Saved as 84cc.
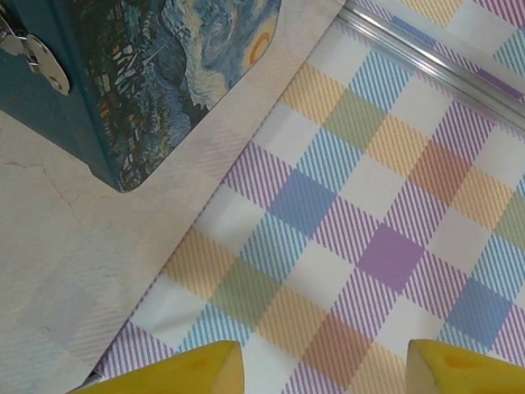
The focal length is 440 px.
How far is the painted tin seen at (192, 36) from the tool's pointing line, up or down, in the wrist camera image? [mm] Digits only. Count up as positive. 53
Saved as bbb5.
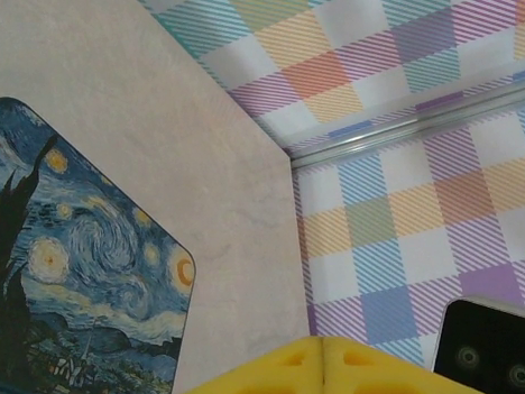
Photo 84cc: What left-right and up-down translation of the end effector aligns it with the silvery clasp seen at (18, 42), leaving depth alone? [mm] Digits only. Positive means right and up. [-88, 57]
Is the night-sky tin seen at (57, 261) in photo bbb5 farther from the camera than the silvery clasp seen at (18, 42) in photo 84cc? Yes
